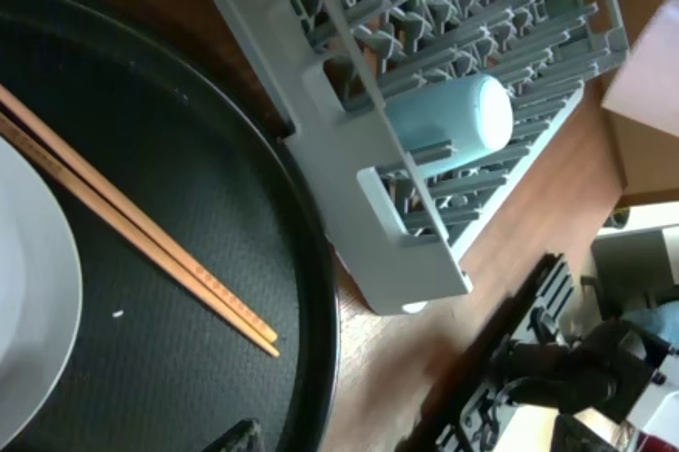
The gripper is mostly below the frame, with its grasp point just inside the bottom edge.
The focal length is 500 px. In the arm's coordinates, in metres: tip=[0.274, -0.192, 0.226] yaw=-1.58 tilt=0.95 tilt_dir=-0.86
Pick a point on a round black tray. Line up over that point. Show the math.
Round black tray: at (168, 378)
Spot straight below the gripper: (76, 363)
Error right in the picture: about 0.048 m
Error up in the picture: about -0.012 m
Picture right, in the arm's axes = (cos(yaw), sin(yaw)) = (cos(-1.58), sin(-1.58)) = (-0.009, -1.000)
Picture up, in the arm's axes = (-sin(yaw), cos(yaw)) = (1.000, -0.009)
Move = error right * picture right + error up * picture up = 0.048 * (-0.009, -1.000) + (-0.012) * (1.000, -0.009) = (-0.012, -0.048) m
Target = tip + move = (0.274, -0.192) + (-0.012, -0.048) = (0.262, -0.240) m
Length of the move = sqrt((-0.012)^2 + (-0.048)^2) = 0.049 m
Already lined up (within 0.02 m)? 0.049 >= 0.02, so no
